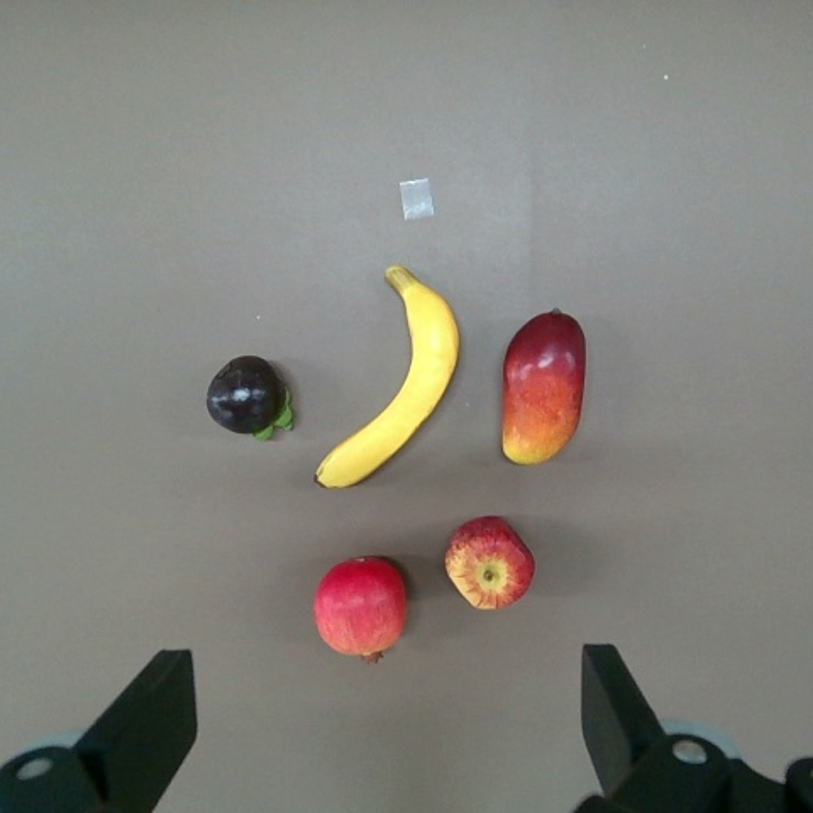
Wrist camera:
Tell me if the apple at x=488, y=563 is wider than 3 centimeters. Yes.
